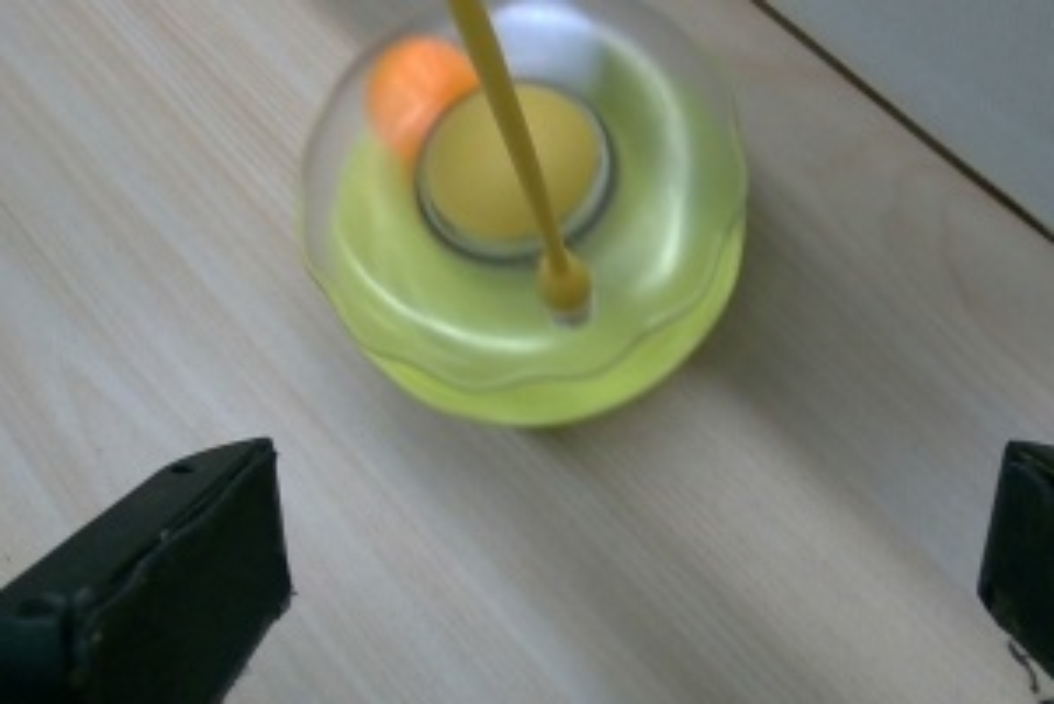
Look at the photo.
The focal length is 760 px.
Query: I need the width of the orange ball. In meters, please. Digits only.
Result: 0.021
